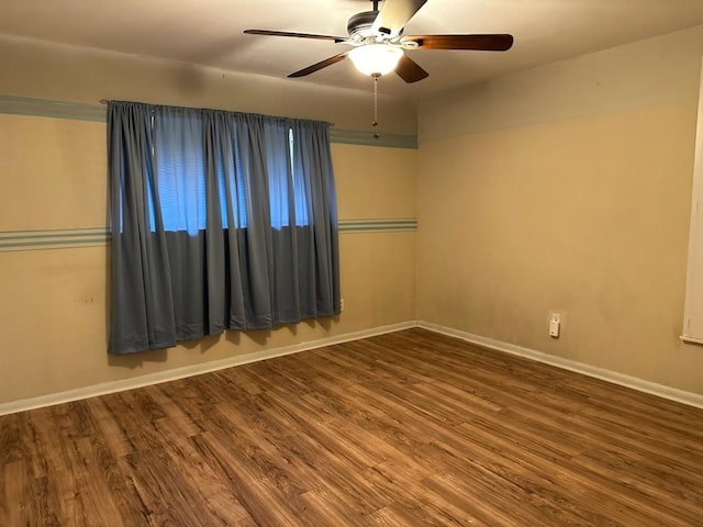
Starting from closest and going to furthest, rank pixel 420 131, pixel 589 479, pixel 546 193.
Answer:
pixel 589 479
pixel 546 193
pixel 420 131

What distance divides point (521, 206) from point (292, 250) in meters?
2.01

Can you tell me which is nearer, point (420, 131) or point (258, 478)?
point (258, 478)

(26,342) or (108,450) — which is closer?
(108,450)

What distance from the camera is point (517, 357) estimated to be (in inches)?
163

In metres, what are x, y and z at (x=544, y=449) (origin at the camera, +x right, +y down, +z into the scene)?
(1.05, 1.01, 2.62)

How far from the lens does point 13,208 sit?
3105 millimetres

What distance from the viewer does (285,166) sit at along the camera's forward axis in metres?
4.15

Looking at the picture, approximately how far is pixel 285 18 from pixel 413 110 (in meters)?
2.49

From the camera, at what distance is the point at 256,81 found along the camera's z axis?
4000 mm

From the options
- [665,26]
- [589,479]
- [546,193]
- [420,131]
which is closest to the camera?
[589,479]

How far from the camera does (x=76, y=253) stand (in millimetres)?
3330

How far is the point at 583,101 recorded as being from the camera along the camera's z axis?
3615 mm

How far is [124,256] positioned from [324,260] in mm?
1677

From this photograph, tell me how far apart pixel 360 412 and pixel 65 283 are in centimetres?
220

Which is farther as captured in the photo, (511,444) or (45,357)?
(45,357)

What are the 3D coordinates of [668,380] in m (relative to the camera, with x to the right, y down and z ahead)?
(2.17, 0.80, 3.28)

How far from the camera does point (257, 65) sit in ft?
12.1

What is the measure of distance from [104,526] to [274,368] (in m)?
2.01

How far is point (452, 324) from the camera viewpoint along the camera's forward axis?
485 cm

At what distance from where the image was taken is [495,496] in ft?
7.24

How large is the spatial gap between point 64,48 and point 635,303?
4295 mm

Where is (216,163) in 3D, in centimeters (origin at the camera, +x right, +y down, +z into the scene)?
(-105, -79, 376)
